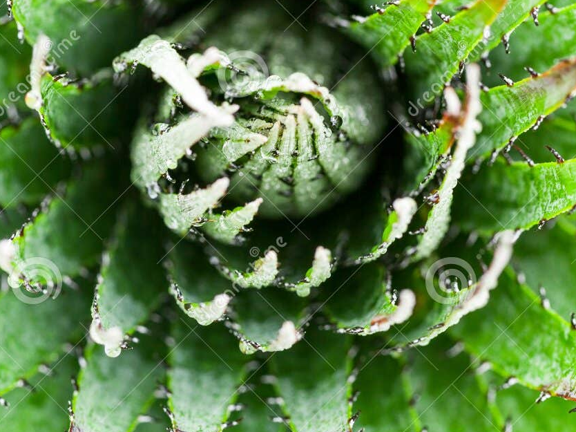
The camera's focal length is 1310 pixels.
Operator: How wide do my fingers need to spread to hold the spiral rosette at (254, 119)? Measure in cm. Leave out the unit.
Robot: 4.1
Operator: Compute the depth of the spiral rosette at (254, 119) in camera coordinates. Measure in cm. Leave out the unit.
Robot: 20.6
